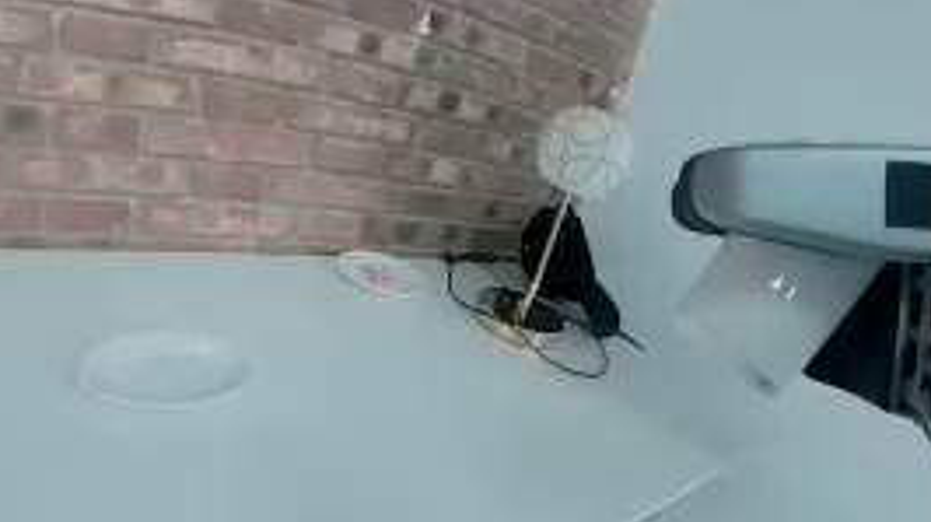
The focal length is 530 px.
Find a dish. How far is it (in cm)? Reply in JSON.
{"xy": [159, 369], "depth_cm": 50.7}
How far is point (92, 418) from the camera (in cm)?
42.5
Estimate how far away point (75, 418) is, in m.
0.417
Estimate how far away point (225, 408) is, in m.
0.492
